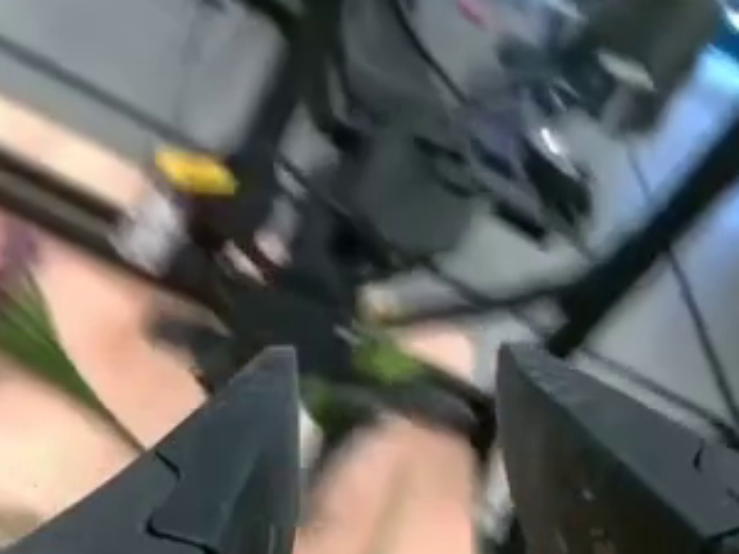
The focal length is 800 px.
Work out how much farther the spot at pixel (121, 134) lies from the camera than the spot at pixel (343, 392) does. ~202.7 cm
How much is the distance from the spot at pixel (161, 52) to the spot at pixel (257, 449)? ~315.3 cm
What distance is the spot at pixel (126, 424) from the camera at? ~67.7 cm
